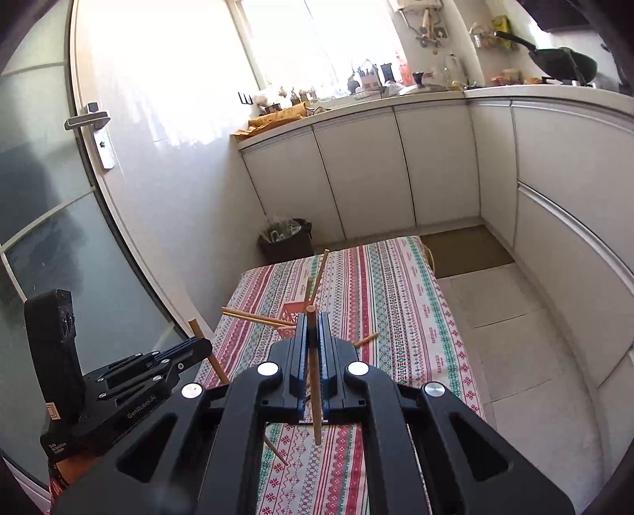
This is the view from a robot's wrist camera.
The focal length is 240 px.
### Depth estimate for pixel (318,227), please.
132.5 centimeters

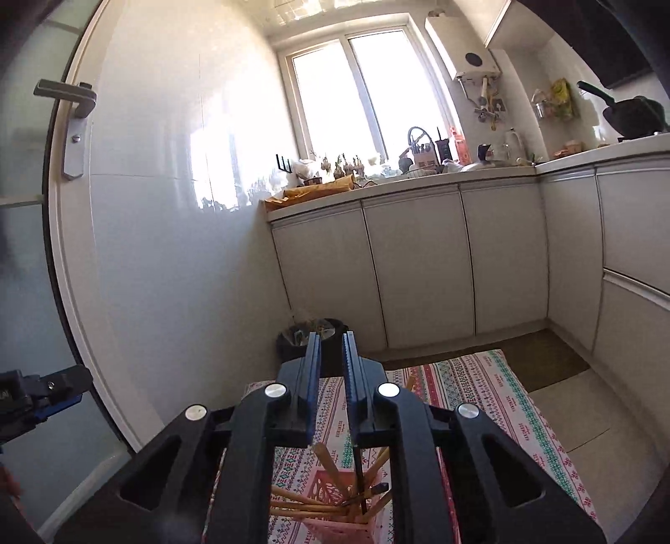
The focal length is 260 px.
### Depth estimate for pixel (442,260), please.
94.0 centimeters

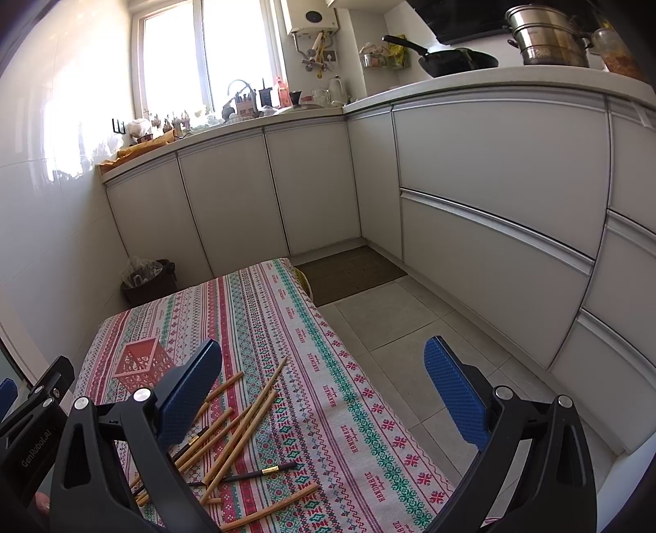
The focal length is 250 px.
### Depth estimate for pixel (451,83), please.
43.6 centimeters

